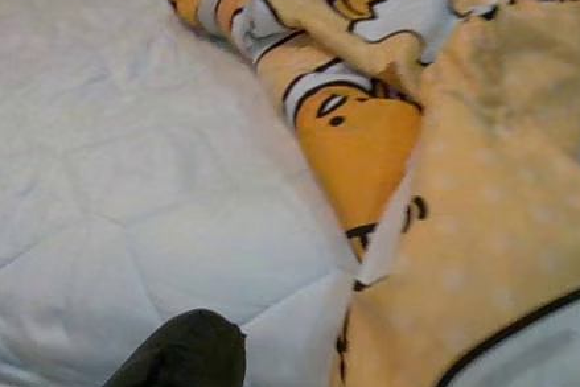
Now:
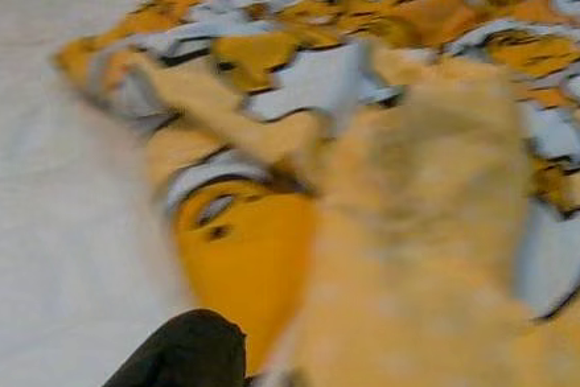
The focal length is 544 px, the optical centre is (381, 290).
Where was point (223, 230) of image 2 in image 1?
[339, 120]
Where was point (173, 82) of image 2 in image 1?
[291, 6]
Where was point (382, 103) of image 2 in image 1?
[481, 16]
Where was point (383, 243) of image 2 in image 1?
[481, 121]
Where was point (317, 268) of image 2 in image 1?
[429, 136]
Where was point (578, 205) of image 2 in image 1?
out of view
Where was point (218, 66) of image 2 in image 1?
out of view
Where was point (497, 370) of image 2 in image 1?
[571, 211]
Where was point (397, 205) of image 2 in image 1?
[491, 96]
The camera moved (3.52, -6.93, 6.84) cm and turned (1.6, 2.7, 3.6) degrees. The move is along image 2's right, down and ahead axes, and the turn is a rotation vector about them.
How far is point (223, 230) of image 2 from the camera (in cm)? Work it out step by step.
In image 1: (339, 120)
Lens distortion: small
Corrected for the turn = (339, 120) rotated by (-1.6, -2.7, -3.6) degrees = (303, 139)
Shift in y = 139 - 230 = -91 px
Pixels from centre = 139 - 290 = -151 px
Depth = (focal length * move down - pixels from centre * move ahead) / shift = (544 * (-6.93) - (-151) * 6.84) / (-91) = (-3769.92 - (-1032.84)) / (-91) = -2737.08 / (-91) = 30.1 cm
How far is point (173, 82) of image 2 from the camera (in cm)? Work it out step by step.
In image 1: (291, 6)
Lens distortion: small
Corrected for the turn = (291, 6) rotated by (-1.6, -2.7, -3.6) degrees = (249, 29)
Shift in x = 249 - 173 = 76 px
Pixels from centre = 249 - 381 = -132 px
Depth = (focal length * move right - pixels from centre * move ahead) / shift = (544 * 3.52 - (-132) * 6.84) / 76 = (1914.88 - (-902.88)) / 76 = 2817.76 / 76 = 37.1 cm
